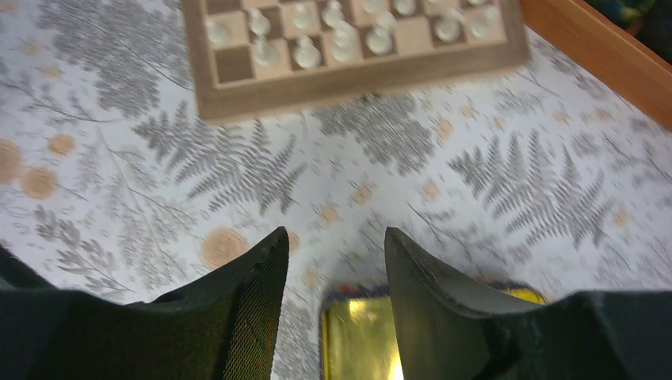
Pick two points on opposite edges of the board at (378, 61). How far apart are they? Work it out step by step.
True span ≈ 28.6 cm
Endpoints: (190, 61), (526, 61)
Span in pixels = 526 - 190 = 336 px
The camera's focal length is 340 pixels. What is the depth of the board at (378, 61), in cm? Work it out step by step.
Distance = focal length × true span / span in pixels = 340 × 28.6 / 336 = 28.9 cm
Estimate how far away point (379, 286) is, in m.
0.304
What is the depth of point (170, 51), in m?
0.310
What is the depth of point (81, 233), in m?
0.298
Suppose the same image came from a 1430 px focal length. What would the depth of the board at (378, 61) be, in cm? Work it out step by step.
Distance = focal length × true span / span in pixels = 1430 × 28.6 / 336 = 121.7 cm
